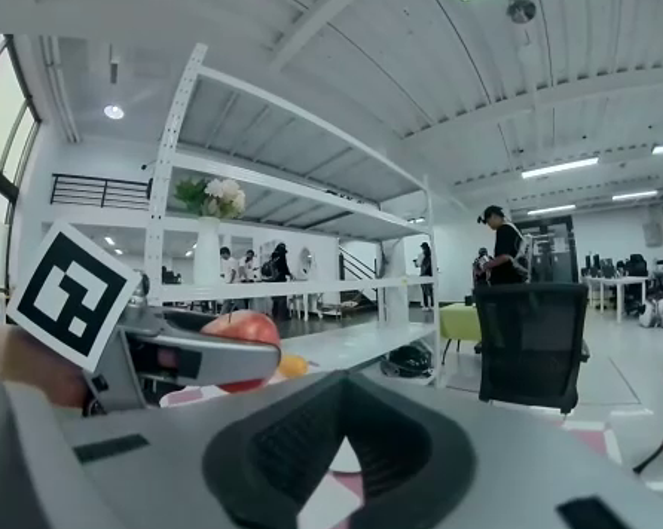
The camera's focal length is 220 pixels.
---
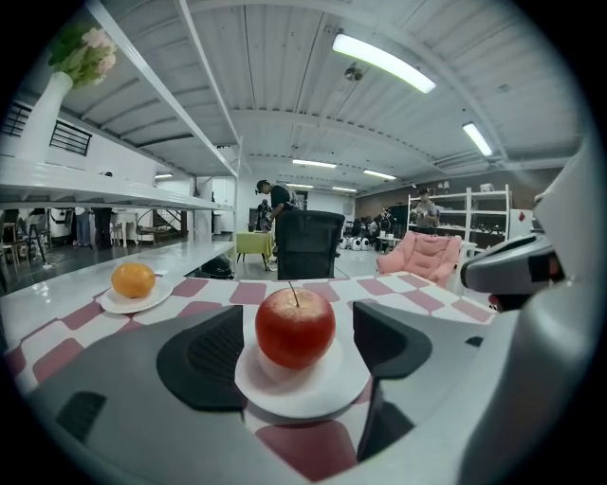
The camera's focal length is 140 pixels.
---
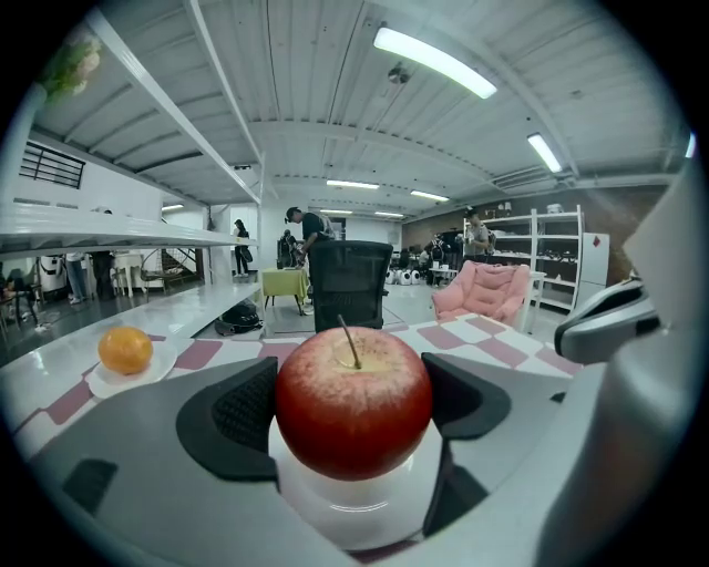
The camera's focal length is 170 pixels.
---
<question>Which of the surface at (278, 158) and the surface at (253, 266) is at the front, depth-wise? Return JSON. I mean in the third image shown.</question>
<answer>{"estimate": "surface at (278, 158)"}</answer>
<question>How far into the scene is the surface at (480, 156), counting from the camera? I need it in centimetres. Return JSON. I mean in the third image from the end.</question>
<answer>{"estimate_cm": 291}</answer>
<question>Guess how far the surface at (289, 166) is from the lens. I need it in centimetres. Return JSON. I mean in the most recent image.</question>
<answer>{"estimate_cm": 320}</answer>
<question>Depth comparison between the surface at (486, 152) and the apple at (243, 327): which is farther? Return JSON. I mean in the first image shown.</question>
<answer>{"estimate": "surface at (486, 152)"}</answer>
